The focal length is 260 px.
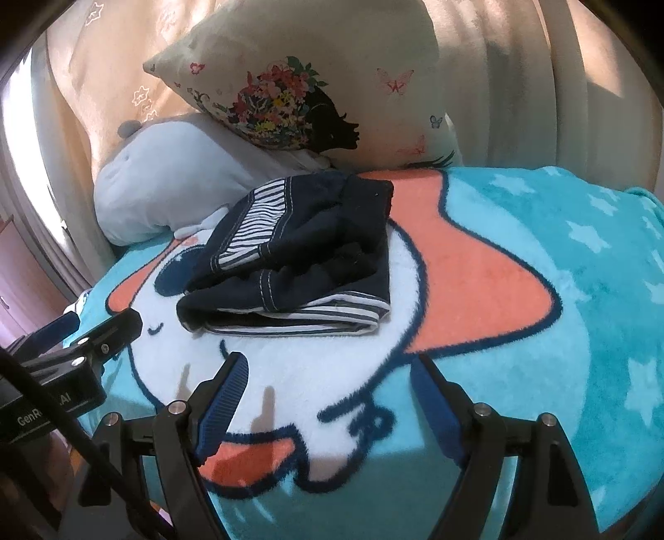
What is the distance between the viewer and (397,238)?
211mm

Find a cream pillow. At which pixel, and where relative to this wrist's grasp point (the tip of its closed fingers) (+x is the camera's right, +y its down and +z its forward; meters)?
(316, 75), offset (-0.014, -0.250, 0.065)

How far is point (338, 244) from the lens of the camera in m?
0.16

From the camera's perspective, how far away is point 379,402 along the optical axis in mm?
121

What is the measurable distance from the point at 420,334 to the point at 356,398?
53mm

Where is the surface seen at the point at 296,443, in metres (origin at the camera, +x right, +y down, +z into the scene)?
(-0.017, 0.081, 0.114)

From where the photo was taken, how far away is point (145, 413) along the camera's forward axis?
0.15m

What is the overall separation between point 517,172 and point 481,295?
9.43 inches

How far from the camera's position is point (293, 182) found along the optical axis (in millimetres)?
209

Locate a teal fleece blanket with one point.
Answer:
(581, 291)

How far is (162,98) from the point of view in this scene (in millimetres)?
331

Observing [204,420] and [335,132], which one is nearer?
[204,420]

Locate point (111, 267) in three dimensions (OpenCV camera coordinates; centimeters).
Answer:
(-41.1, -3.6, 35.3)

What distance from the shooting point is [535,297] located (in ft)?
0.45

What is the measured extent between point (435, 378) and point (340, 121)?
0.27 metres

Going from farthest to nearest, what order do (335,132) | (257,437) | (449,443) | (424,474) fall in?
(335,132) > (257,437) > (424,474) > (449,443)

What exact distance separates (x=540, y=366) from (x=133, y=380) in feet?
1.02

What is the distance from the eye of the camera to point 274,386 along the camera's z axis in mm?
140

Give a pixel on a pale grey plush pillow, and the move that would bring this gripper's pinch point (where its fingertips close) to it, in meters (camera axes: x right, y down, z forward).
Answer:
(166,183), offset (-0.228, -0.180, 0.155)

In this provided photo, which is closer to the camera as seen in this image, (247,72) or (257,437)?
(257,437)
